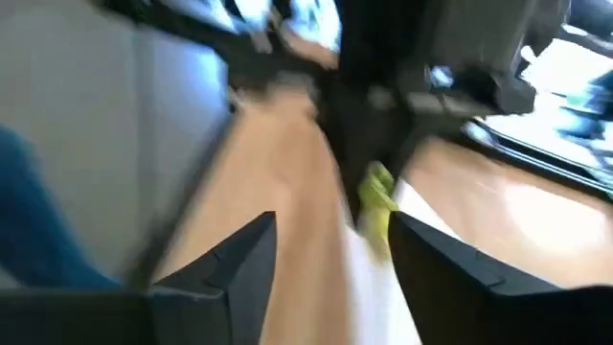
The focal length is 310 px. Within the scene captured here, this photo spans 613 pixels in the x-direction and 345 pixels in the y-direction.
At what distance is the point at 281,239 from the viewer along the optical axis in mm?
325

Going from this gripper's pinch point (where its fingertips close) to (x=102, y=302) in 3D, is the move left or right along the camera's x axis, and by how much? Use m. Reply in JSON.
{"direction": "left", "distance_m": 0.033}

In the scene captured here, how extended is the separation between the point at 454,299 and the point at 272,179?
0.315 metres

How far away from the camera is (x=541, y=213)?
1.689 feet

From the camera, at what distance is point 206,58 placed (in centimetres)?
48.6

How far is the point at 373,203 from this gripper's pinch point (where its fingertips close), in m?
0.074

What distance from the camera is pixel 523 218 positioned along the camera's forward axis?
1.607 feet

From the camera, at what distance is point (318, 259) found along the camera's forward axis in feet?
1.065

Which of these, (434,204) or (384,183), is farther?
(434,204)

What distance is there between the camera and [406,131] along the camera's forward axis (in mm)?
167

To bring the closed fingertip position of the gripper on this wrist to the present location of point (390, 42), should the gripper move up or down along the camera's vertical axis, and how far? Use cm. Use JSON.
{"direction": "up", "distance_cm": 7.9}

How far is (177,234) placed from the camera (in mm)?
292

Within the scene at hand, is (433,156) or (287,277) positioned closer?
(287,277)

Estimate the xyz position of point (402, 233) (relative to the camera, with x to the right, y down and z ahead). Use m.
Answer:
(0.029, 0.018, 0.092)

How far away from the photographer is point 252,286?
2.87 inches

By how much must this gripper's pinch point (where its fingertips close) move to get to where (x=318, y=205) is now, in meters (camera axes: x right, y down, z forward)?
(0.004, 0.020, 0.263)

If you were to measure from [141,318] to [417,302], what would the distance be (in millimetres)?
73

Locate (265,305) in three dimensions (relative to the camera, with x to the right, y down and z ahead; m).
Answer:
(-0.012, 0.038, 0.089)

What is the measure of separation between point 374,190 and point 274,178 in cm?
21.4

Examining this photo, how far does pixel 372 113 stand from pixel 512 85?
76 mm

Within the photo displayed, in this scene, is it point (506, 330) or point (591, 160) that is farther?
point (591, 160)

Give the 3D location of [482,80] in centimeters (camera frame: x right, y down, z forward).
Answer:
(9.1, -4.8, 16.0)

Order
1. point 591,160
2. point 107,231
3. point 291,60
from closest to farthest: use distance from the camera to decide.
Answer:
point 291,60, point 107,231, point 591,160

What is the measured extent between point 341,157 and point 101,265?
0.221 m

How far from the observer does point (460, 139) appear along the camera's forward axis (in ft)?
1.883

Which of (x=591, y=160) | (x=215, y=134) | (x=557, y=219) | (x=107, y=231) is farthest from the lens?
(x=591, y=160)

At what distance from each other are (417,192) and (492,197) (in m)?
0.149
